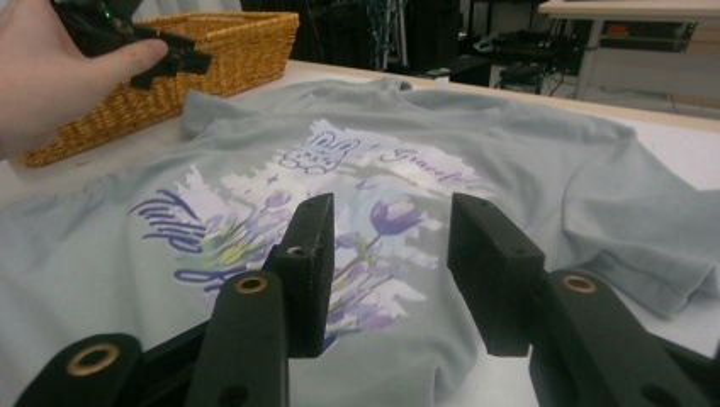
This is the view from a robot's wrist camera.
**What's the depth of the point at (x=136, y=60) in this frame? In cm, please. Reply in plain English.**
Relative to the camera, the point at (x=136, y=60) sits at a depth of 28.7 cm.

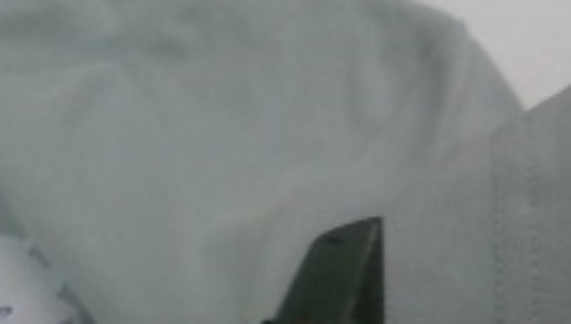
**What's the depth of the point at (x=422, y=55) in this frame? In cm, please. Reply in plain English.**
Relative to the camera, the point at (x=422, y=55) sits at a depth of 20.1 cm.

